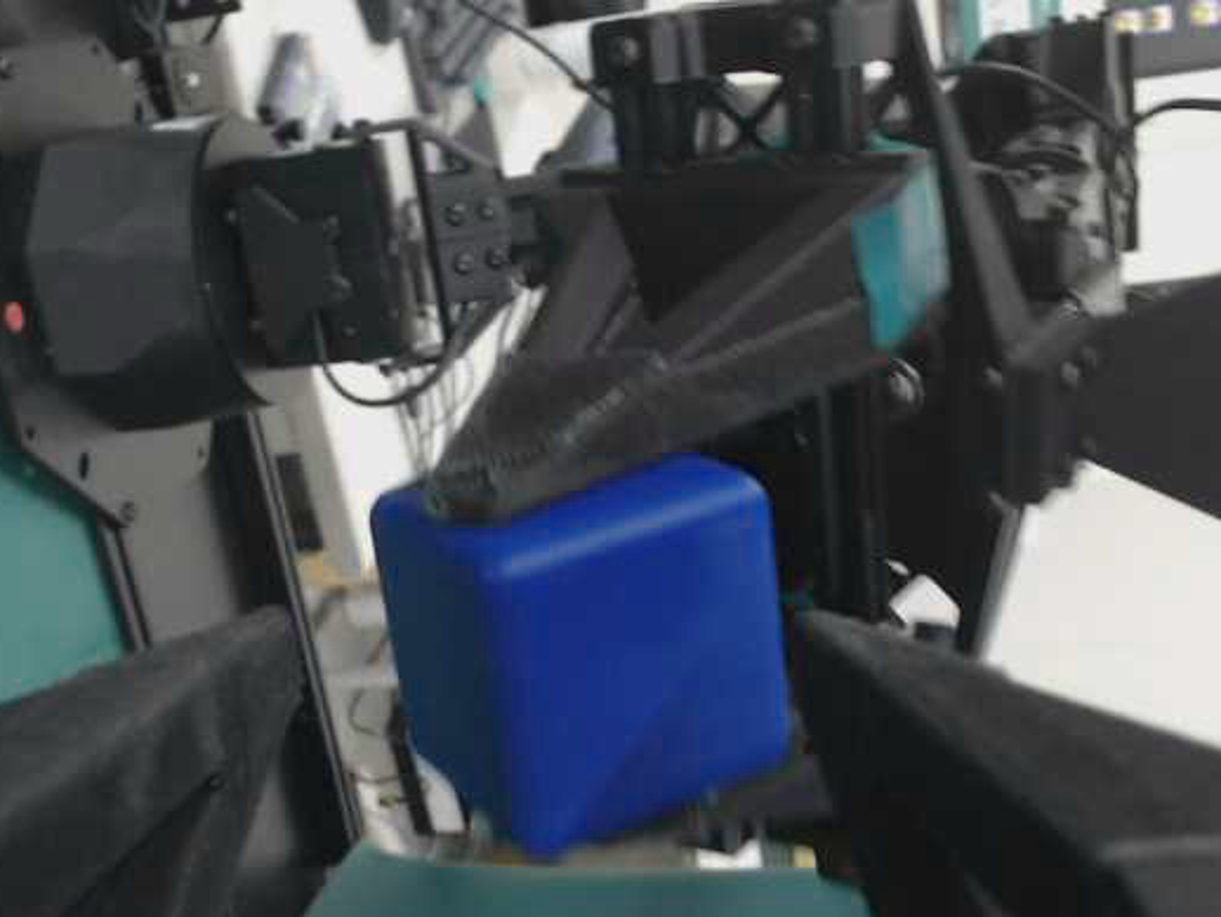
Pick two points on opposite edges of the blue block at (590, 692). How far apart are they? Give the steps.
True span ≈ 4.0 cm
Edge pixels: (568, 499), (607, 834)
Apparent span = √((607 − 568)² + (834 − 499)²) = 337 px
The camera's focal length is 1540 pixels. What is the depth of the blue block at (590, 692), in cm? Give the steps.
Distance = focal length × true span / apparent span = 1540 × 4.0 / 337 = 18.3 cm
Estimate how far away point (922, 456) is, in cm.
26.3
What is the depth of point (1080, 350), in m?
0.266
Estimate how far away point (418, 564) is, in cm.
18.2
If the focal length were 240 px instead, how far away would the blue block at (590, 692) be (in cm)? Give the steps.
Distance = focal length × true span / apparent span = 240 × 4.0 / 337 = 2.8 cm
